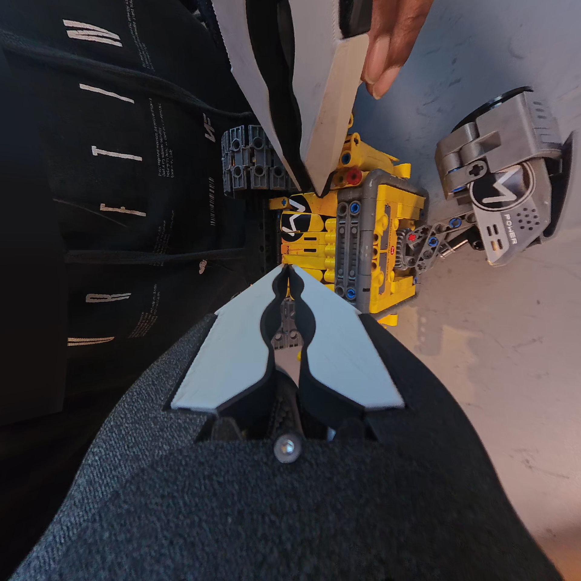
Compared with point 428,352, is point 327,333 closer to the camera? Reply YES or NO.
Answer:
YES
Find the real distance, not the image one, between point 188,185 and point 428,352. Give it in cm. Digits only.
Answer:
27.1
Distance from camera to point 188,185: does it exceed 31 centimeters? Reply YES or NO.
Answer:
NO
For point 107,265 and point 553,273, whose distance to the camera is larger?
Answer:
point 107,265
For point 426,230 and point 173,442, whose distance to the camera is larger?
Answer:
point 426,230
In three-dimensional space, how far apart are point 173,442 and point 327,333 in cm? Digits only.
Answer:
5.4
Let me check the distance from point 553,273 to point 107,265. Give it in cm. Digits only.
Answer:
31.8
